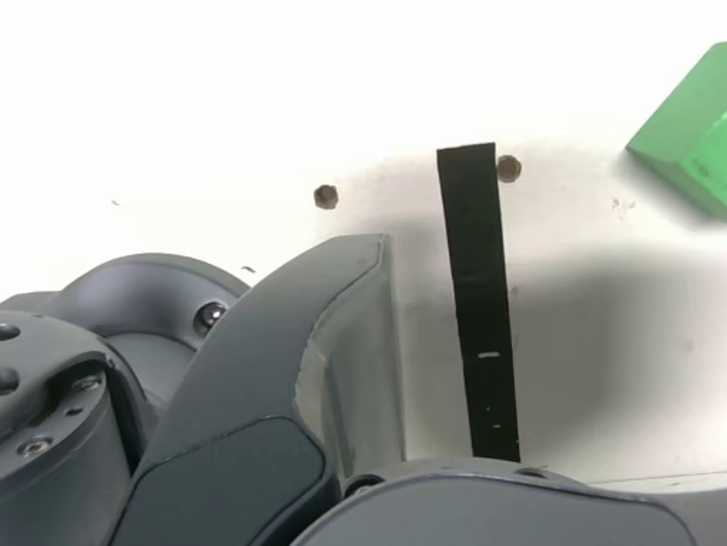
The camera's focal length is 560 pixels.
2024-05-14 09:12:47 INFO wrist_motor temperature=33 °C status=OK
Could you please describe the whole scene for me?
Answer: Grey robotic gripper parts fill the lower left and bottom of the view, above a pale, slightly marked surface. A long black strip lies on the surface near two small brown spots. Part of a green, block-like object shows at the right edge.
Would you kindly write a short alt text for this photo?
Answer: A grey robot gripper over a white surface with a black strip and a green object at the edge.
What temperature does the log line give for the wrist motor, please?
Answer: 33 °C
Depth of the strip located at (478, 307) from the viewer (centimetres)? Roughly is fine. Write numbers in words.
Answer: twenty-one centimetres
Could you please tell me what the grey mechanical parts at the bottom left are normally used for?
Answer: Gripping and moving objects
